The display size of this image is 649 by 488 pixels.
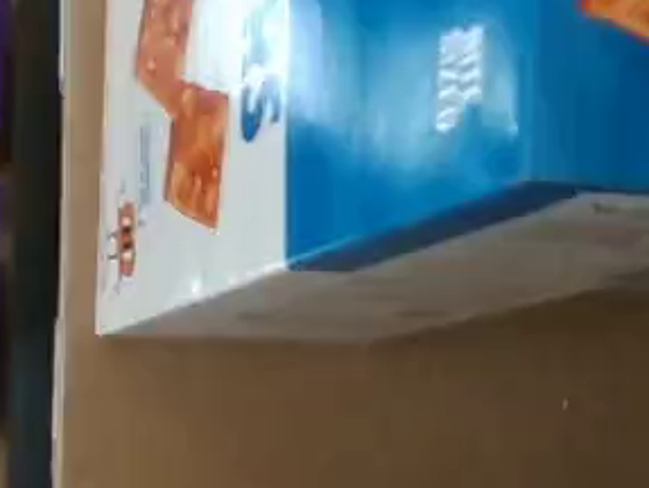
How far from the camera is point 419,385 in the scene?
0.38 m

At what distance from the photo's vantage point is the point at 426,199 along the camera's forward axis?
0.18 m

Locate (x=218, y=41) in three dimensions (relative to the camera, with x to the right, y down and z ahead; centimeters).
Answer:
(-2.1, -3.9, 26.9)

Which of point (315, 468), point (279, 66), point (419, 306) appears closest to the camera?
point (279, 66)

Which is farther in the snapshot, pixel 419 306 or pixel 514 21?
pixel 419 306

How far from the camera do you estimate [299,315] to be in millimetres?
297

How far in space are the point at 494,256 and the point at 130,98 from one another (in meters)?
0.14

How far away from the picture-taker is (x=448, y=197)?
0.18 meters

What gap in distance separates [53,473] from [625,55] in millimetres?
230

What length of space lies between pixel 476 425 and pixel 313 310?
0.361 feet

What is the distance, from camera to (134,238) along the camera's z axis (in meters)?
0.32

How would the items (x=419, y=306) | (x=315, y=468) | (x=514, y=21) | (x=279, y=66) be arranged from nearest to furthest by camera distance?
(x=514, y=21) → (x=279, y=66) → (x=419, y=306) → (x=315, y=468)

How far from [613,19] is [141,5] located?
0.596 ft

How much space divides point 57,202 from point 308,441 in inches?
3.64

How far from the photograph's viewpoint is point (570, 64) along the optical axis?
16.0 centimetres

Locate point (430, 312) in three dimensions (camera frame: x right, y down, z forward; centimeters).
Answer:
(2.3, 1.5, 30.1)

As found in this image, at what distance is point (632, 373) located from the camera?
408mm

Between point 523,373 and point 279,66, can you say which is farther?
point 523,373

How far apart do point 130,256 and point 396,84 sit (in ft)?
0.47

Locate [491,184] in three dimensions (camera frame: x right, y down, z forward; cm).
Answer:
(2.0, -0.7, 16.5)

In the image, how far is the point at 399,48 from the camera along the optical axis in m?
0.20

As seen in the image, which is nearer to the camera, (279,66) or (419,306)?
(279,66)

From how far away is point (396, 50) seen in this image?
0.20 metres
